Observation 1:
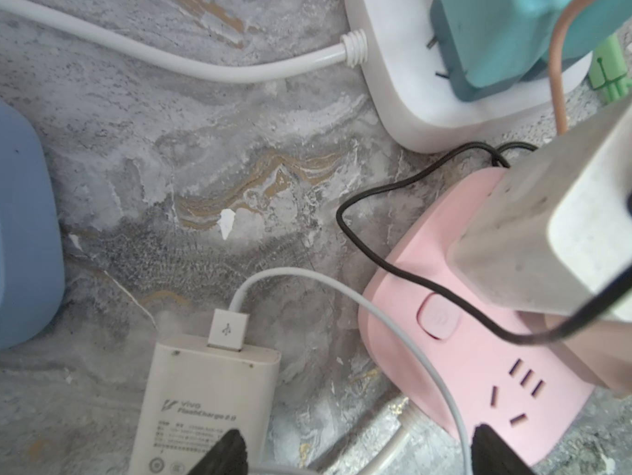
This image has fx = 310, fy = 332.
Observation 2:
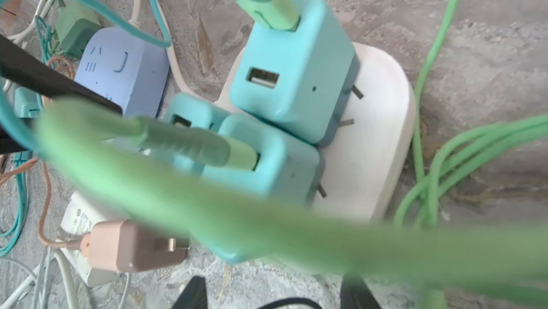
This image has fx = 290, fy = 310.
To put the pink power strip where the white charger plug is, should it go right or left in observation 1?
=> left
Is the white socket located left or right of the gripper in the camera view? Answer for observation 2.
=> right
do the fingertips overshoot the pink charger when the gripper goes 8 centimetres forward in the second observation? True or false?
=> true
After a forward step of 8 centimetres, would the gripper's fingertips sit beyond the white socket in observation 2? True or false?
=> true
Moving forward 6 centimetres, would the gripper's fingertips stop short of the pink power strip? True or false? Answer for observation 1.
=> false
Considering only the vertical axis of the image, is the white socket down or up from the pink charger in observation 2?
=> up
